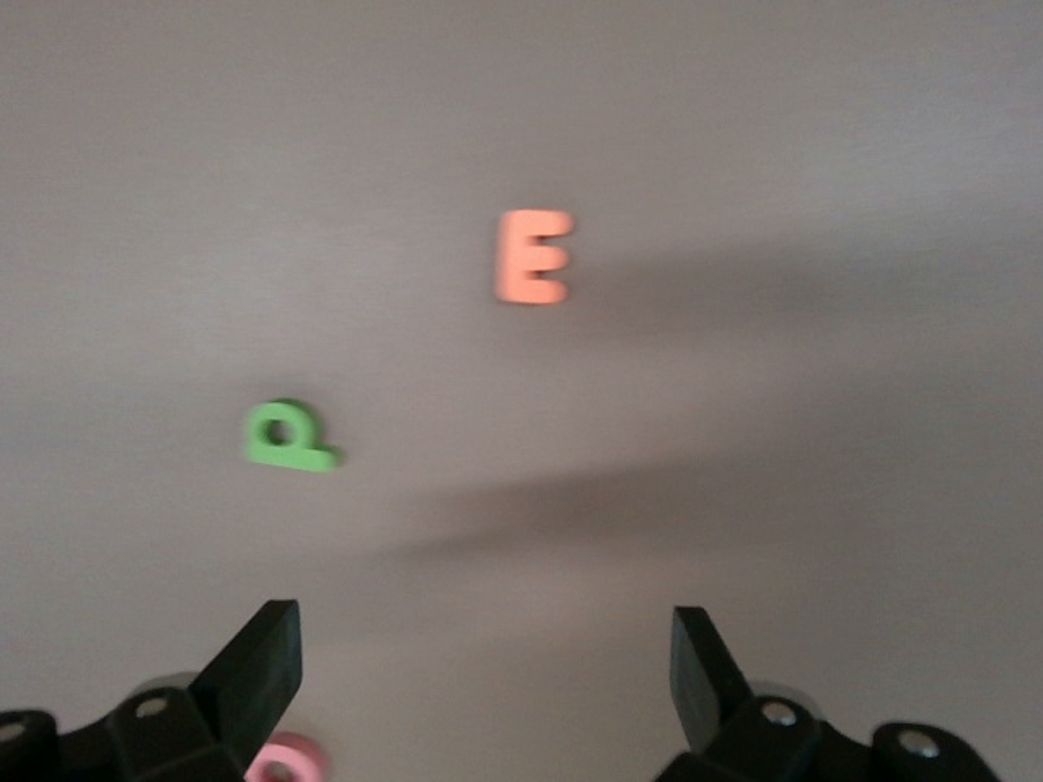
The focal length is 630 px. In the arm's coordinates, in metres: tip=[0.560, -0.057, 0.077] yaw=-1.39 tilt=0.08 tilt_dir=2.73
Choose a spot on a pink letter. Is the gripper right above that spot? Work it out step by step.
Pink letter: pixel (289, 760)
Spot straight below the gripper: (509, 523)
Error right in the image: about -0.098 m
Error up in the image: about -0.106 m
Image right, in the arm's axes = (cos(yaw), sin(yaw)) = (cos(-1.39), sin(-1.39)) = (0.180, -0.984)
Image up, in the arm's axes = (-sin(yaw), cos(yaw)) = (0.984, 0.180)
Move = error right * image right + error up * image up = -0.098 * (0.180, -0.984) + (-0.106) * (0.984, 0.180) = (-0.122, 0.077) m
Goal = tip + move = (0.560, -0.057) + (-0.122, 0.077) = (0.438, 0.020) m
Length of the move = sqrt((-0.122)^2 + 0.077^2) = 0.144 m
Lined up (within 0.02 m)? 0.144 >= 0.02, so no
